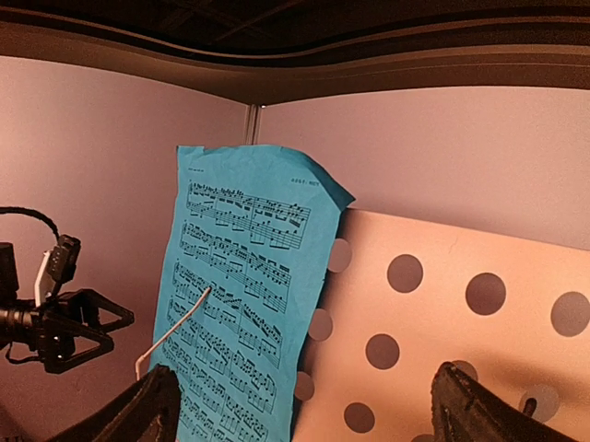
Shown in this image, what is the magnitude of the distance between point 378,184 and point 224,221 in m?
0.443

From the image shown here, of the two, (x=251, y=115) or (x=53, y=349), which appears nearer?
(x=53, y=349)

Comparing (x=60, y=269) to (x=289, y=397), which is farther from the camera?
(x=60, y=269)

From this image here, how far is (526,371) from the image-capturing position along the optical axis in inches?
3.98

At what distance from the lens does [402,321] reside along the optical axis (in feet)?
0.479

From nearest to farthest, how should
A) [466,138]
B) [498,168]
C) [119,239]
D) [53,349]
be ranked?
1. [53,349]
2. [498,168]
3. [466,138]
4. [119,239]

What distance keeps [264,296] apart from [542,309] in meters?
0.161

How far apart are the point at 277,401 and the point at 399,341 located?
9.5 centimetres

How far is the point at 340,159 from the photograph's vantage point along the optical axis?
27.08 inches

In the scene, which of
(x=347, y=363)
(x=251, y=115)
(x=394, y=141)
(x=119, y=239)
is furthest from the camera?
(x=251, y=115)

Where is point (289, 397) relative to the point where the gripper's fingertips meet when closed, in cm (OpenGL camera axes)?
(-0.8, -5.6, -8.1)

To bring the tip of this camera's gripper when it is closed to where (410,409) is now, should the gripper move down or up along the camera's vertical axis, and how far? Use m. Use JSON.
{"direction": "down", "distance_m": 0.042}

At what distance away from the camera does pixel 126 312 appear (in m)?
0.356

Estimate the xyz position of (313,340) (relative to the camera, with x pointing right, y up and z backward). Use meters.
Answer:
(0.008, -0.072, -0.177)

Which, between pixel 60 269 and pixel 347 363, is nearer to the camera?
pixel 347 363

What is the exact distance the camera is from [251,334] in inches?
8.23

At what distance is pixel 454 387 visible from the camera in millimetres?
74

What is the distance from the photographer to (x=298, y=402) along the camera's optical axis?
17.6cm

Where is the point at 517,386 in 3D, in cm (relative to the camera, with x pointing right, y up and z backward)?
(9.7, -7.5, -10.2)

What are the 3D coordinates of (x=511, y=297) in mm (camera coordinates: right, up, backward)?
(94, -35, -114)

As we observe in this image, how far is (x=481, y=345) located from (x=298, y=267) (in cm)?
10.6

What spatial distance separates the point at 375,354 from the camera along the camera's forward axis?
0.151 metres

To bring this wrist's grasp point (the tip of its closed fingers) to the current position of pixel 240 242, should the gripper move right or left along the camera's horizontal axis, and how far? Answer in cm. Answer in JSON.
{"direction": "left", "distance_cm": 4.6}

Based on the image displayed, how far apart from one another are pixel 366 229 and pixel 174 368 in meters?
0.241

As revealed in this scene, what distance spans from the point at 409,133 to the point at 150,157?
58.9 centimetres

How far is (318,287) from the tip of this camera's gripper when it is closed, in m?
0.075

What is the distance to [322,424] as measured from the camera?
0.162 m
